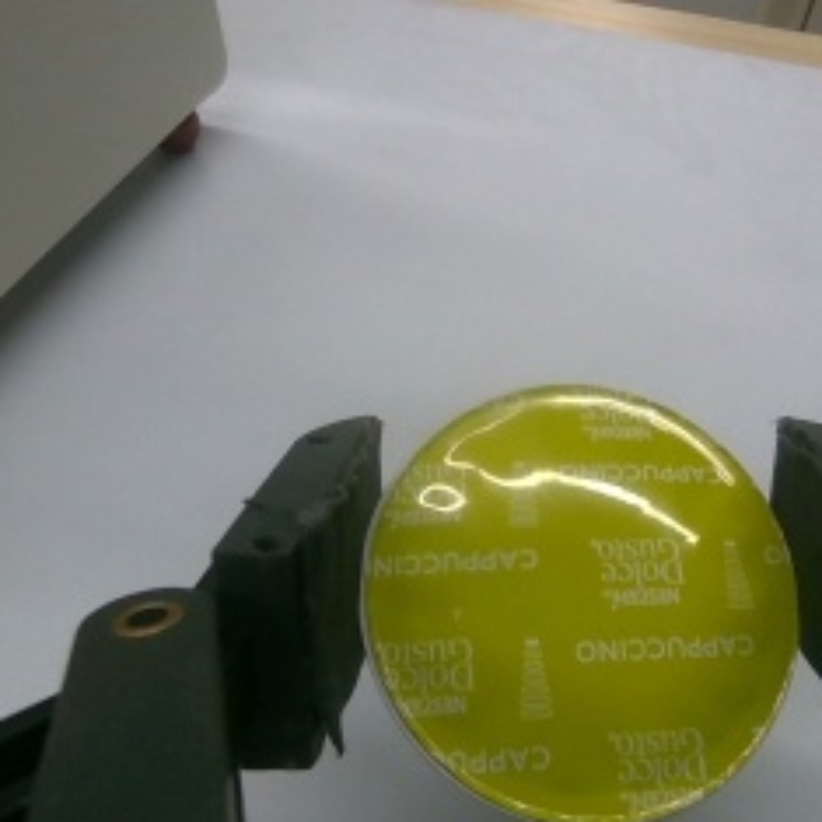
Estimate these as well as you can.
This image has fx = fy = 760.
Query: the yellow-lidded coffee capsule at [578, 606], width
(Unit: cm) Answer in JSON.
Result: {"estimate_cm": 4.4}
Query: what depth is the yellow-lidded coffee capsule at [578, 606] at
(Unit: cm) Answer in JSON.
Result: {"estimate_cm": 7.3}
